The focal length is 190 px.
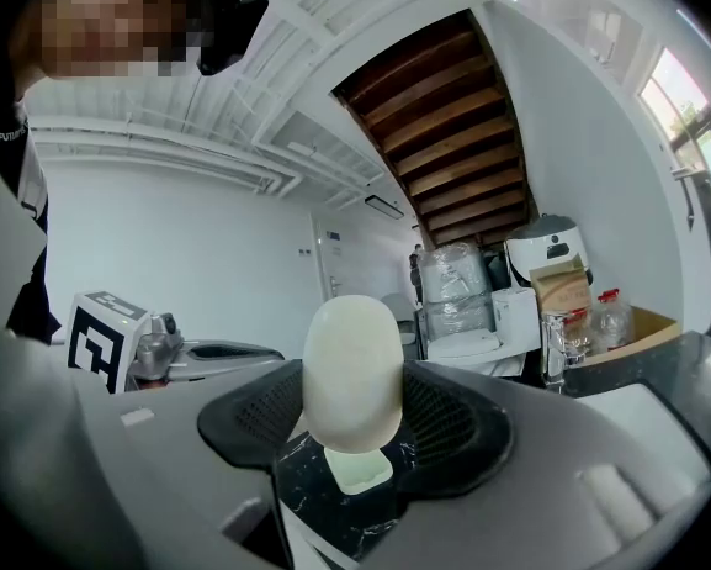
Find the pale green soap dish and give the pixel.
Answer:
(354, 468)

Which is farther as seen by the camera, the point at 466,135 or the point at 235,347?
the point at 466,135

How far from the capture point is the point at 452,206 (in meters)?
1.975

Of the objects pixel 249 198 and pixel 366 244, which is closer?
pixel 249 198

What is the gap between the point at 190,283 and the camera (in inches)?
52.50

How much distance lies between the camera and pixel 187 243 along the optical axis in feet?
4.401

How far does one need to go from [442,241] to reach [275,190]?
2.286 m

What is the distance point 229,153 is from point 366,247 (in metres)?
2.560

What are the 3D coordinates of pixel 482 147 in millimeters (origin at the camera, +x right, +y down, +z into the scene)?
(1208, -1273, 1303)

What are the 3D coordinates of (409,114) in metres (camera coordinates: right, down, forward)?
(0.473, -1.447, 1.206)

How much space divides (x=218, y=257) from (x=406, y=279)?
3.764m

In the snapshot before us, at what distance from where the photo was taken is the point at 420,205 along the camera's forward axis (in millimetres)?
2029

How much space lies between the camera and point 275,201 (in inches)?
83.68

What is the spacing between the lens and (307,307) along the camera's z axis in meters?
2.277

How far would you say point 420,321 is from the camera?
1.536 meters

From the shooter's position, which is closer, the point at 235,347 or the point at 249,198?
the point at 235,347

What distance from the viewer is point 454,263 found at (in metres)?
1.351

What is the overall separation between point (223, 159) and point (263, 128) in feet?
1.813
